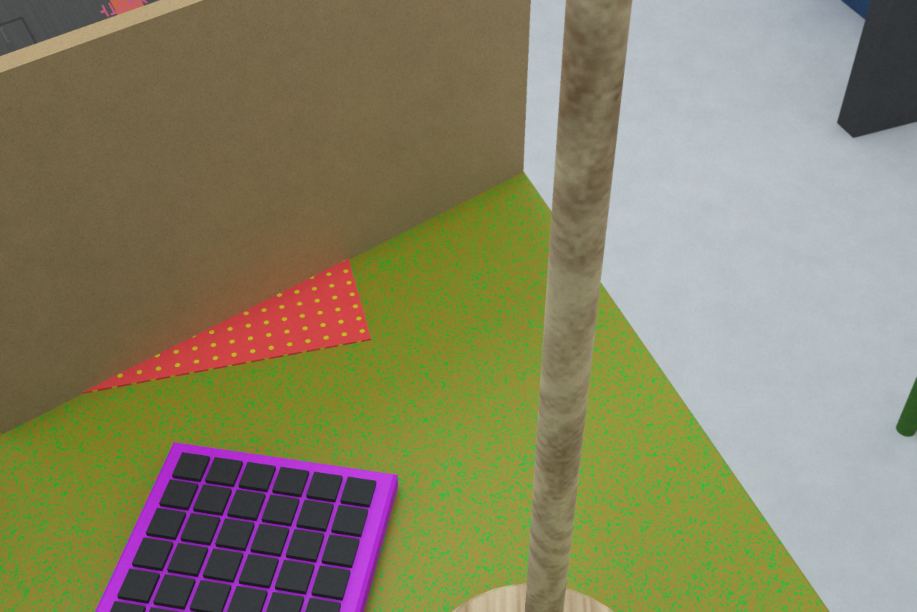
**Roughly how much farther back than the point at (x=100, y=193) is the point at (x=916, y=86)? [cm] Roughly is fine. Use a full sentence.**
The difference in camera distance, the point at (x=916, y=86) minus the point at (x=100, y=193), is 153 cm.

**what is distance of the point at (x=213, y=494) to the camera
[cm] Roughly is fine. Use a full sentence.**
By my estimate, the point at (x=213, y=494) is 61 cm from the camera.

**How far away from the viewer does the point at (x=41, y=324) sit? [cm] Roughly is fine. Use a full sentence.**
The point at (x=41, y=324) sits 63 cm from the camera.

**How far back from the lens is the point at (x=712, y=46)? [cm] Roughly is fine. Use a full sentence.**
In camera coordinates, the point at (x=712, y=46) has a depth of 242 cm.

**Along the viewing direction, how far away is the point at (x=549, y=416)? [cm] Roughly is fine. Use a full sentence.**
Seen from the camera, the point at (x=549, y=416) lies at a depth of 38 cm.

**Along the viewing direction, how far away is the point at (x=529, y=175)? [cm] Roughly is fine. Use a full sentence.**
Seen from the camera, the point at (x=529, y=175) lies at a depth of 210 cm.

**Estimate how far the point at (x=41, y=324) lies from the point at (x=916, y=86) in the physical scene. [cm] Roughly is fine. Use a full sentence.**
The point at (x=916, y=86) and the point at (x=41, y=324) are 191 cm apart.

